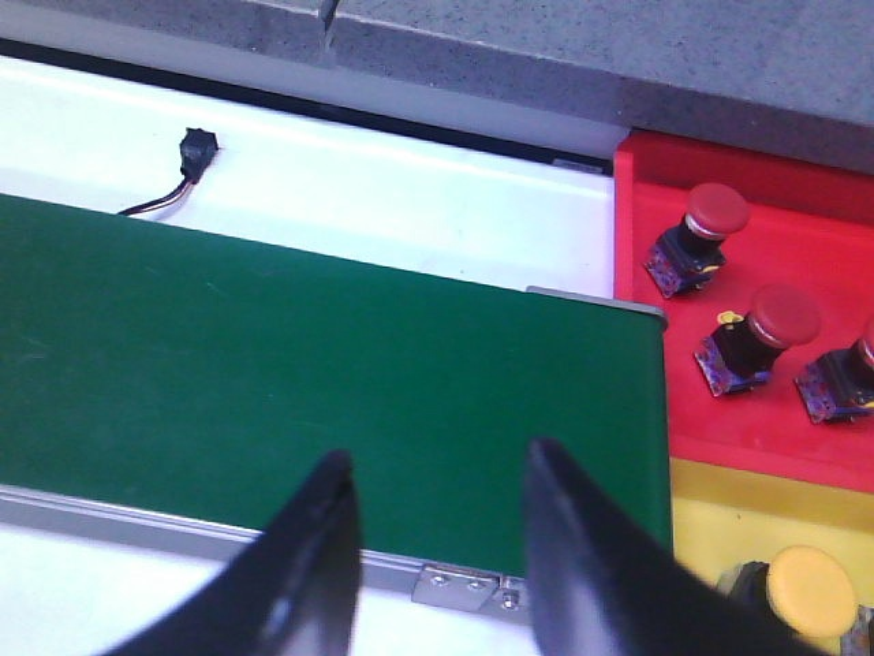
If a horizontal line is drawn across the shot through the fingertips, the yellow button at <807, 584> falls below it.
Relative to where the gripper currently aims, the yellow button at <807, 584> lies 15.5 cm to the right and 13.8 cm down.
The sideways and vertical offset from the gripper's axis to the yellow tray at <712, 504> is 15.2 cm to the right and 16.4 cm down.
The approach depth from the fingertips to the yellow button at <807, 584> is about 13.2 cm.
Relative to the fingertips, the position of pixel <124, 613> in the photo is lower.
